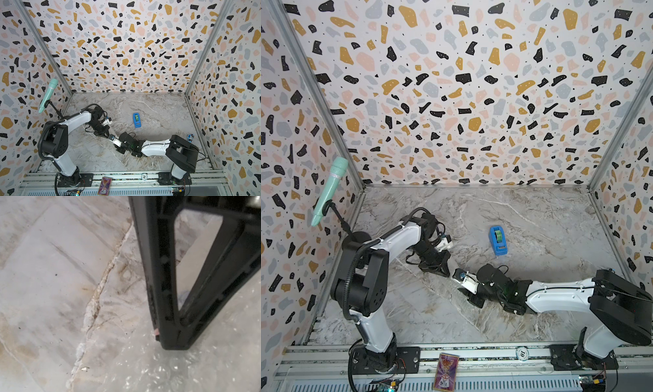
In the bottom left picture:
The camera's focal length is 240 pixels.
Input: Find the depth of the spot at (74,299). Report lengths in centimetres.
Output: 20.2 cm
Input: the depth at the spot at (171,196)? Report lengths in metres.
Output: 0.077 m
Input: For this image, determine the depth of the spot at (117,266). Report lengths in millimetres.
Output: 226 mm
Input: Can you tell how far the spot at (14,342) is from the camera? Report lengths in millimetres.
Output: 177 mm
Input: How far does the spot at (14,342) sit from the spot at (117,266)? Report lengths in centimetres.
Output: 10.4 cm
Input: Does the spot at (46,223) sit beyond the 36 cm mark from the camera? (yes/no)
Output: no
